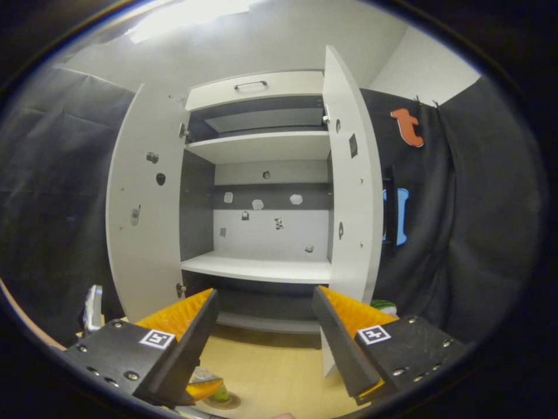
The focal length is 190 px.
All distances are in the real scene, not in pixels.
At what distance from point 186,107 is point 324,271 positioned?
2.571 ft

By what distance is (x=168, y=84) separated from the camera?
357 mm

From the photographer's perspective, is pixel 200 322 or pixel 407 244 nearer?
pixel 200 322

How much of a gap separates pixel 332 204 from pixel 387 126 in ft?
2.10

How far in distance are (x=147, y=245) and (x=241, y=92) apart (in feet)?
1.95

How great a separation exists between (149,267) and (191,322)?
40.3cm

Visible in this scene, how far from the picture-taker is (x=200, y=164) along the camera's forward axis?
64.0 cm

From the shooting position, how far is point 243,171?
2.504ft

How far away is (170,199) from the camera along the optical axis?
0.46 m

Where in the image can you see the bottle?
[219, 396]

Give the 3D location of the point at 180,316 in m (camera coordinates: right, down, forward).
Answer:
(-0.061, 0.078, 0.088)

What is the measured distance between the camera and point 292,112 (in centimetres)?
59.5

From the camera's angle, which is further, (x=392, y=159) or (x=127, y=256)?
(x=392, y=159)

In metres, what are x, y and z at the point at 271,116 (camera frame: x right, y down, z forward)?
(-0.022, -0.402, 0.625)

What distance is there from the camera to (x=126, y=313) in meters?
0.25

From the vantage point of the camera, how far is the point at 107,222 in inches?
9.94

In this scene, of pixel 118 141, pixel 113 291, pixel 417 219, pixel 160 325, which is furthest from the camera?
pixel 417 219

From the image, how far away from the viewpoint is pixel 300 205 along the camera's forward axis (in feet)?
2.40
